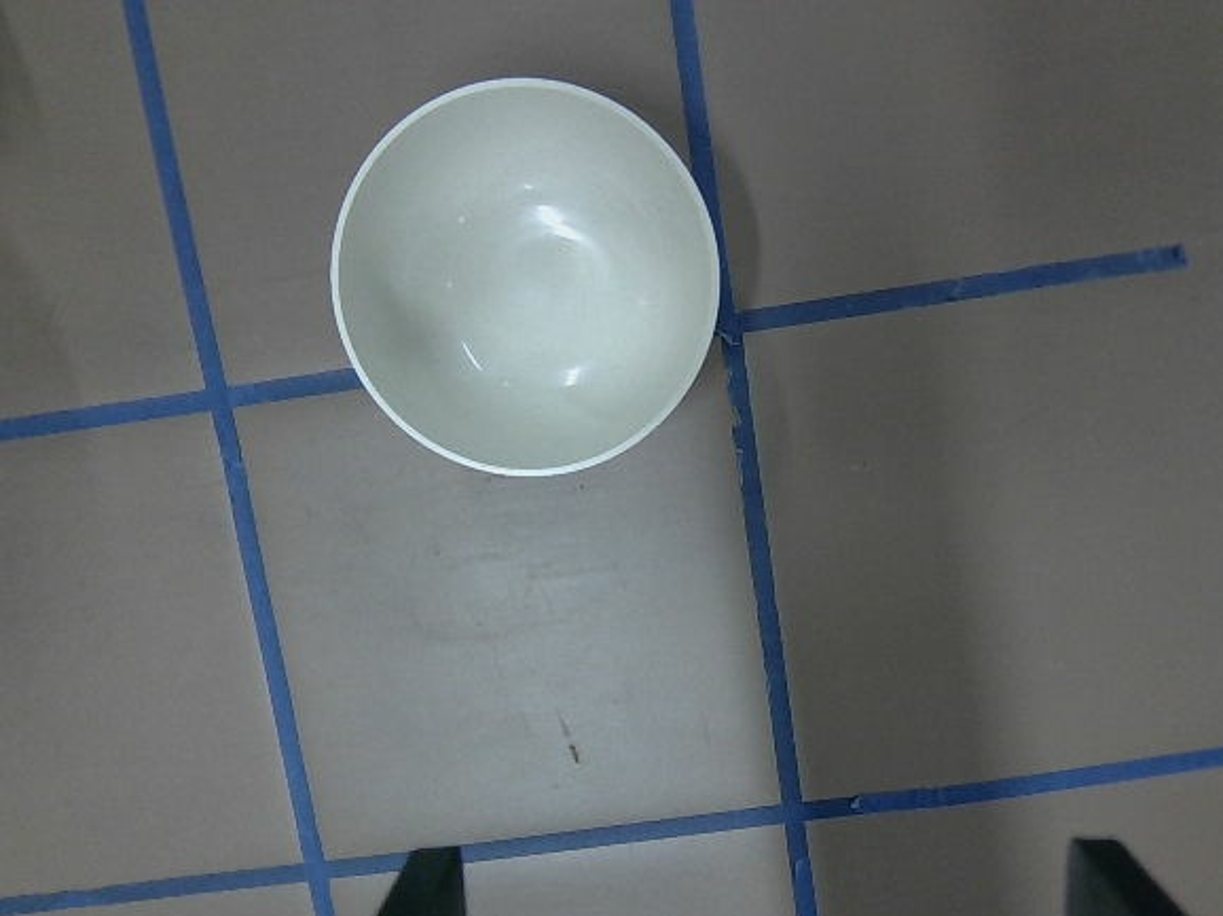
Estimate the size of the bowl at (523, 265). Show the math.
Real size: about 15.4 cm
Edges: (524, 79), (524, 474)
Size in the image = 474 - 79 = 395 px
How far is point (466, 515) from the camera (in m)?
0.463
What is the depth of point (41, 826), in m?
0.492
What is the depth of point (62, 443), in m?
0.461
